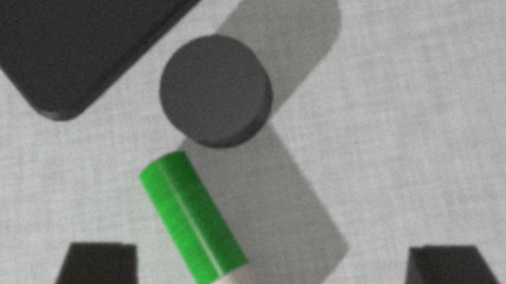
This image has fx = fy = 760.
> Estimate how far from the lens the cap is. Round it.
20 cm
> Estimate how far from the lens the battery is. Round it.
19 cm
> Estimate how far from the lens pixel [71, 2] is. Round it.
23 cm
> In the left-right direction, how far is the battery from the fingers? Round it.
1 cm left
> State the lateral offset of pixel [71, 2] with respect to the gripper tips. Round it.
5 cm left
